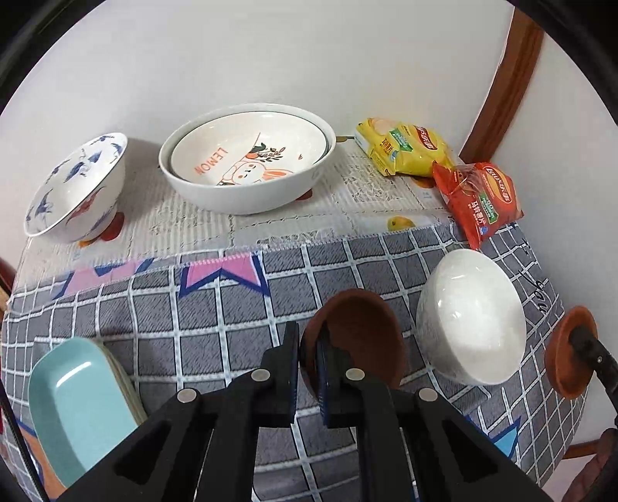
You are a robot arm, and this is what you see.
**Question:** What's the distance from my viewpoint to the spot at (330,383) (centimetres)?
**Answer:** Somewhere near 7.6 centimetres.

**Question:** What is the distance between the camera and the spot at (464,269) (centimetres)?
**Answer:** 18.9 centimetres, roughly.

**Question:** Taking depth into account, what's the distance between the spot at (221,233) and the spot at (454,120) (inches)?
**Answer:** That's roughly 20.9 inches.

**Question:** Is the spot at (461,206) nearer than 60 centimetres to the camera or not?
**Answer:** yes

